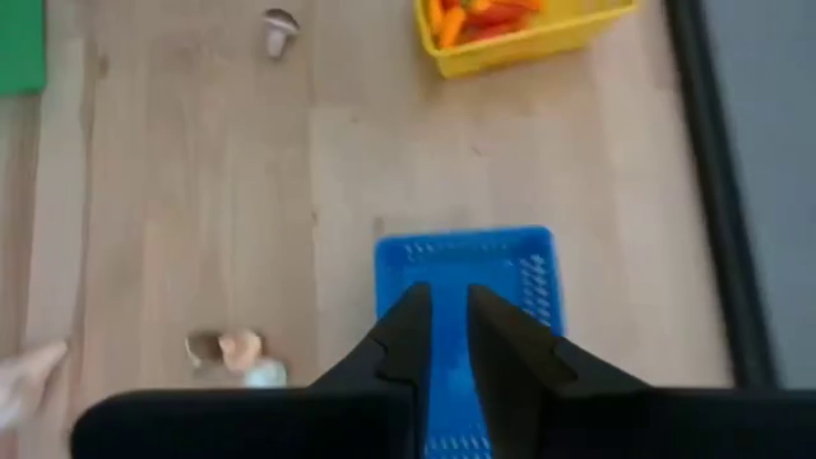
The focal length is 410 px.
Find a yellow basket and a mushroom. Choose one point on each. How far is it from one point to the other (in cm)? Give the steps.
Yellow basket: at (565, 23), depth ~ 27.9 cm
Mushroom: at (282, 24), depth ~ 34.7 cm
Gap across the image ~ 21.6 cm
Depth gap = 34.7 - 27.9 = 6.8 cm
Distance = sqrt(gap across the image**2 + depth gap**2) = sqrt(21.6**2 + 6.8**2) = 22.6 cm
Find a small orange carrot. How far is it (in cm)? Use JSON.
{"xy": [454, 32], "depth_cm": 32.3}
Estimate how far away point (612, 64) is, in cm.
34.0
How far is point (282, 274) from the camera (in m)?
0.322
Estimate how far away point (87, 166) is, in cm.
34.4
